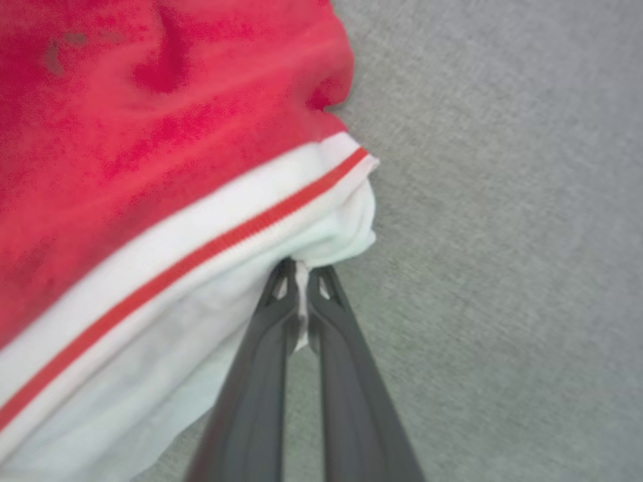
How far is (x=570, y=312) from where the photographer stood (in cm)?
13.7

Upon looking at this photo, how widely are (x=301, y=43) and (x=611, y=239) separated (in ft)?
0.48

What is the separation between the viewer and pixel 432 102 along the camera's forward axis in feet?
0.41

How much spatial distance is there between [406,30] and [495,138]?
5.4 cm

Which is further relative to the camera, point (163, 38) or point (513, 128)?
point (513, 128)

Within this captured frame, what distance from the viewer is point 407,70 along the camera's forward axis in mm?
124

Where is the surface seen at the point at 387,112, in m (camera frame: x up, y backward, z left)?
(0.048, -0.123, -0.024)

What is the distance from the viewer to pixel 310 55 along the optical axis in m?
0.10

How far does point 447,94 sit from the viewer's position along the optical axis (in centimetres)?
12.7

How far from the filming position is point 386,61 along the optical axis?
123mm

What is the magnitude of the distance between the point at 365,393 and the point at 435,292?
74mm

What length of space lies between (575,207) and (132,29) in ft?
0.59

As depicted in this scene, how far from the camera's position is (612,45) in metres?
0.14

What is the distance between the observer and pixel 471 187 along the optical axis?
12.9 centimetres

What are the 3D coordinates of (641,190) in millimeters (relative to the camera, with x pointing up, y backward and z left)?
(22, -144, -139)

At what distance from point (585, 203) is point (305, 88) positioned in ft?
0.41

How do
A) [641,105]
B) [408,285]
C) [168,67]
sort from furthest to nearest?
[641,105], [408,285], [168,67]

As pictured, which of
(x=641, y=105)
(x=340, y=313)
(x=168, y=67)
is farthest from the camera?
(x=641, y=105)

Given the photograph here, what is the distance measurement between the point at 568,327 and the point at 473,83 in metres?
0.11

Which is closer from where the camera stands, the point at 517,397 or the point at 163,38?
the point at 163,38

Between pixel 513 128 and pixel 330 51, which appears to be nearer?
pixel 330 51

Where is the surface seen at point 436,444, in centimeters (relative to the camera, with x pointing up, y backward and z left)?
(-7.9, -12.8, -4.4)

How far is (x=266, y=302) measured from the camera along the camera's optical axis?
0.08 metres
